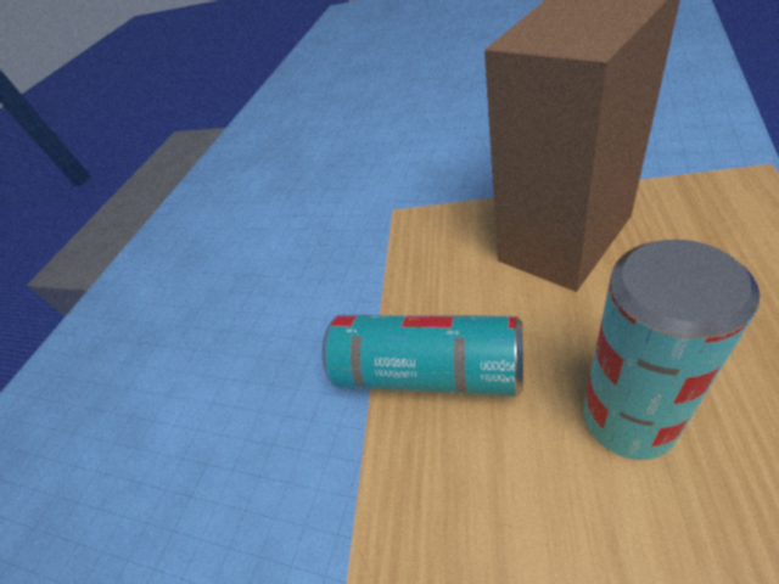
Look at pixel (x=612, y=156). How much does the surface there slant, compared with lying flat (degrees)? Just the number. 90
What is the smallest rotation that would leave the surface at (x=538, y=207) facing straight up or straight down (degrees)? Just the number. 90
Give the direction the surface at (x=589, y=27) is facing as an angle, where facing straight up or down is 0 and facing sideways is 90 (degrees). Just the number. 0
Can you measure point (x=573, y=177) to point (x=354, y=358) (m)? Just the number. 0.181
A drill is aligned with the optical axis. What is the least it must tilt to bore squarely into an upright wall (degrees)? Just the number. 47
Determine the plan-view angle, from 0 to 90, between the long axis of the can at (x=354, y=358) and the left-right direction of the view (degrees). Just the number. 10
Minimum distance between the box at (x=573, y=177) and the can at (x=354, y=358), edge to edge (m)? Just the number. 0.065
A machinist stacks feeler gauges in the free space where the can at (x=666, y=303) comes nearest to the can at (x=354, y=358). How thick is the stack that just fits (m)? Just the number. 0.037
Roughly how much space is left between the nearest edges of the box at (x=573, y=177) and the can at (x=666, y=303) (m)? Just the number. 0.079
